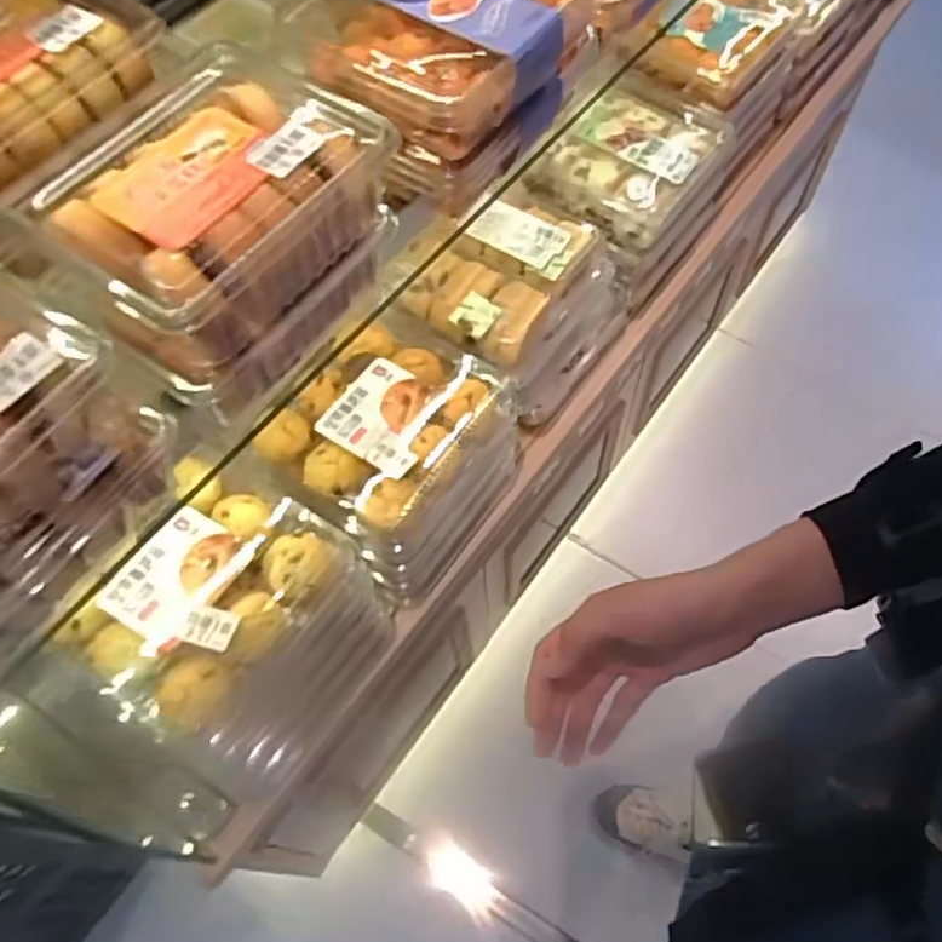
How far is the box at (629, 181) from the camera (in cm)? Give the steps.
Opposite edges: (572, 122), (702, 206)
True span ≈ 18.9 cm
Apparent span = √((702 - 572)² + (206 - 122)²) = 155 px
Focal length ≈ 800 px
Depth = focal length · true span / apparent span = 800 · 18.9 / 155 = 97.5 cm
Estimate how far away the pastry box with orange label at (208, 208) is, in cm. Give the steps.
Opposite edges: (345, 100), (117, 338)
True span ≈ 20.9 cm
Apparent span = √((345 - 117)² + (338 - 100)²) = 330 px
Depth = focal length · true span / apparent span = 800 · 20.9 / 330 = 50.7 cm
